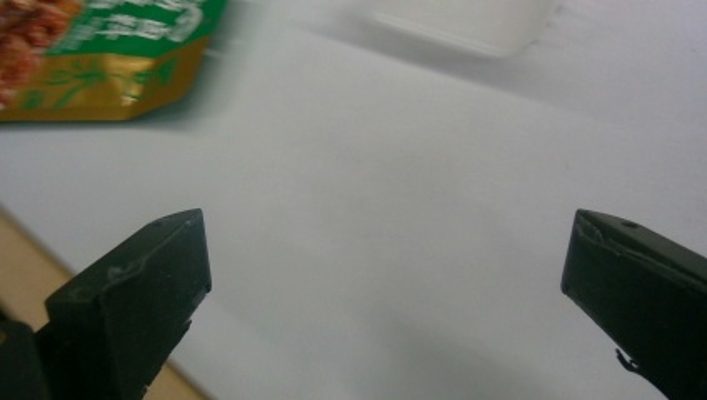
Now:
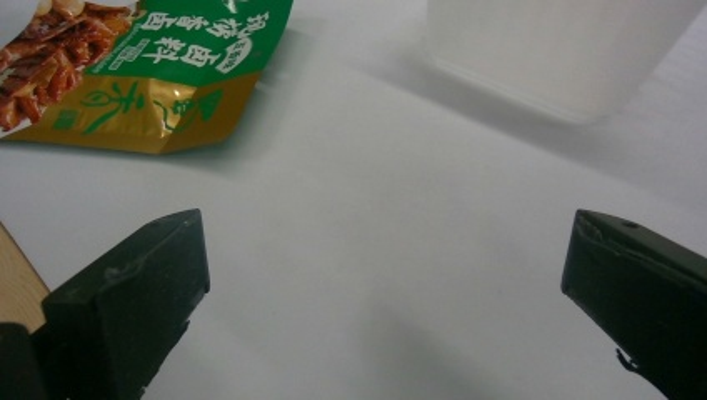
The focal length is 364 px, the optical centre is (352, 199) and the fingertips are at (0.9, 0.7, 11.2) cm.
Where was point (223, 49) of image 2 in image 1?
[173, 20]
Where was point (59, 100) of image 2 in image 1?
[25, 82]
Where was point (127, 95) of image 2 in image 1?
[89, 71]
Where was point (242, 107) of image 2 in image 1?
[195, 68]
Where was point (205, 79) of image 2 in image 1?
[160, 49]
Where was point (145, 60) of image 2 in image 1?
[102, 38]
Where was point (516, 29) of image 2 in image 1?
out of view
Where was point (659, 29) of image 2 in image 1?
out of view
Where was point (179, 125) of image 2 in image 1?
[142, 94]
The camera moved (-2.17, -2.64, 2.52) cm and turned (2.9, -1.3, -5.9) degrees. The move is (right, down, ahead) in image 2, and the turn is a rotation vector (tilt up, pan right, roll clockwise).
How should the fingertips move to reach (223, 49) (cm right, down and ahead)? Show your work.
Match in image 1: (173, 20)
Lens distortion: small
With the camera's turn undone = (173, 20) rotated by (-2.9, 1.3, 5.9) degrees = (205, 28)
Parallax in y = 28 − 49 = -21 px
Pixels from centre = 28 − 199 = -171 px
Depth = (focal length × move down − pixels from centre × move ahead) ÷ parallax = (364 × (-2.64) − (-171) × 2.52) ÷ (-21) = (-960.96 − (-430.92)) ÷ (-21) = -530.04 ÷ (-21) = 25.2 cm
Right of the camera = (x − centre x) × depth ÷ focal length = (223 − 352) × 25.2 ÷ 364 = -8.9 cm
Down from the camera = (y − centre y) × depth ÷ focal length = (49 − 199) × 25.2 ÷ 364 = -10.4 cm
Offset = (right, down, depth) − fingertips = (-8.9, -10.4, 25.2) − (0.9, 0.7, 11.2) = (-9.8, -11.1, 14.0) cm
Between the fingers? no
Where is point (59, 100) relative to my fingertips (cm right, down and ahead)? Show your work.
Match in image 1: (25, 82)
Lens distortion: small
With the camera's turn undone = (25, 82) rotated by (-2.9, 1.3, 5.9) degrees = (57, 73)
Parallax in y = 73 − 100 = -27 px
Pixels from centre = 73 − 199 = -126 px
Depth = (focal length × move down − pixels from centre × move ahead) ÷ parallax = (364 × (-2.64) − (-126) × 2.52) ÷ (-27) = (-960.96 − (-317.52)) ÷ (-27) = -643.44 ÷ (-27) = 23.8 cm
Right of the camera ≈ -19.4 cm
Down from the camera ≈ -6.5 cm
Offset = (right, down, depth) − fingertips = (-19.4, -6.5, 23.8) − (0.9, 0.7, 11.2) = (-20.3, -7.2, 12.6) cm
Between the fingers? no
